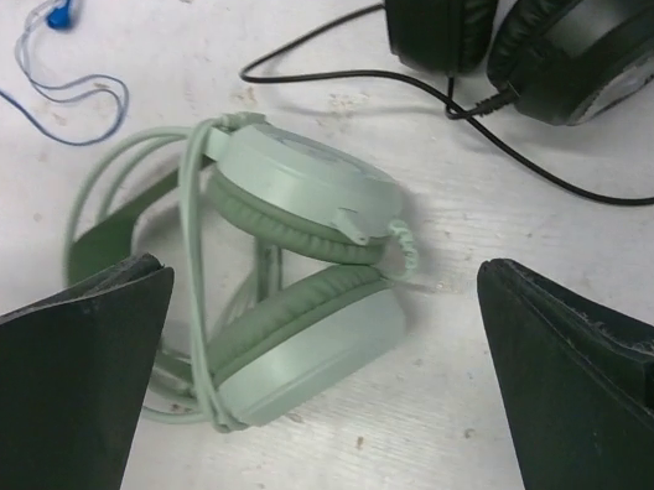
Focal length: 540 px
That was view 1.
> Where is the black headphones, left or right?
right
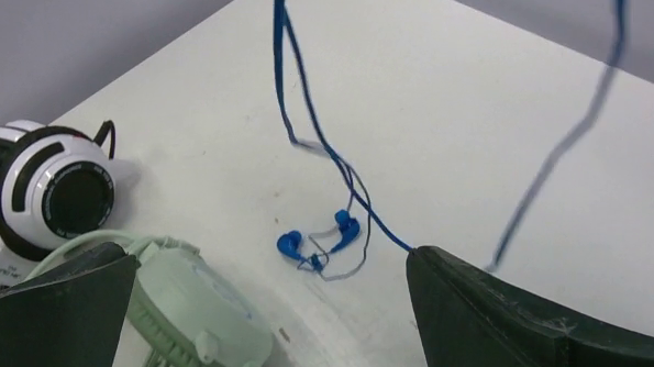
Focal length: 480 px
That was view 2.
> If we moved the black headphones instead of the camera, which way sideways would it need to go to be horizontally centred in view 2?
right
